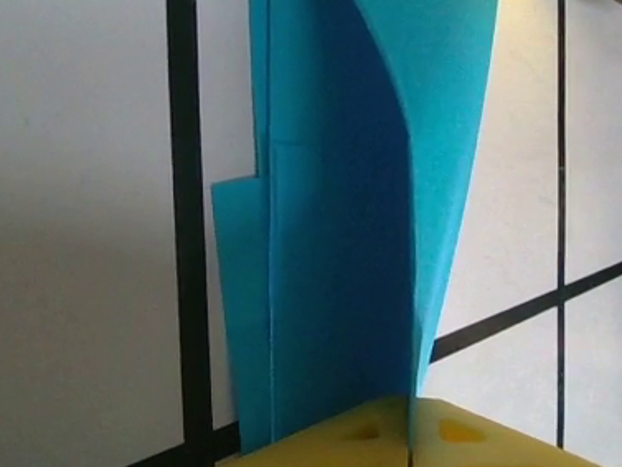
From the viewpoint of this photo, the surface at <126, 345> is 7.4 cm away.
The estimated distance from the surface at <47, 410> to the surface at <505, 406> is 9.6 cm.
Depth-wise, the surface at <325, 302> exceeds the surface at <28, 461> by 2.3 cm.
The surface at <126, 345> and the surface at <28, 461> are 1.4 cm apart.
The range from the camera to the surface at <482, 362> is 12.6 cm.
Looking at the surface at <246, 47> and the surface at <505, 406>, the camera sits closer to the surface at <246, 47>.
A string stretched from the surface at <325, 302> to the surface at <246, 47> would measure 3.6 cm.
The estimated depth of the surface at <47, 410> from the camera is 6.8 cm.
